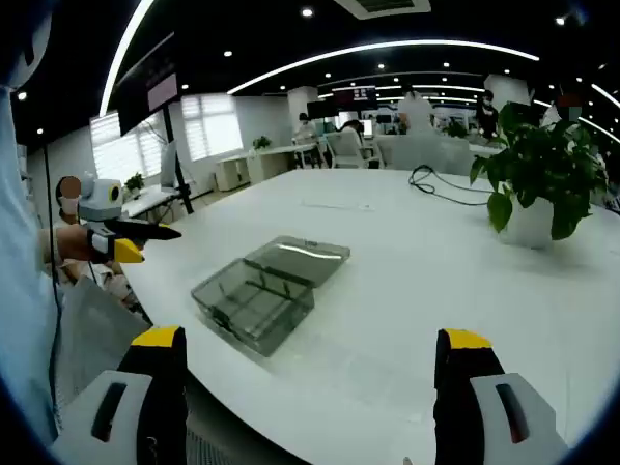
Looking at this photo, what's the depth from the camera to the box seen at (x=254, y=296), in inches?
13.5 inches
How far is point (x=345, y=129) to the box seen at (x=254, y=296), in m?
2.215 metres
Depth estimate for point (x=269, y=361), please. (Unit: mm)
230 millimetres
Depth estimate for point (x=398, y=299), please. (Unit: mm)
292 millimetres
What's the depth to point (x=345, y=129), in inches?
84.4 inches
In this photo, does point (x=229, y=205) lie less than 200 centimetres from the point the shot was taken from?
yes
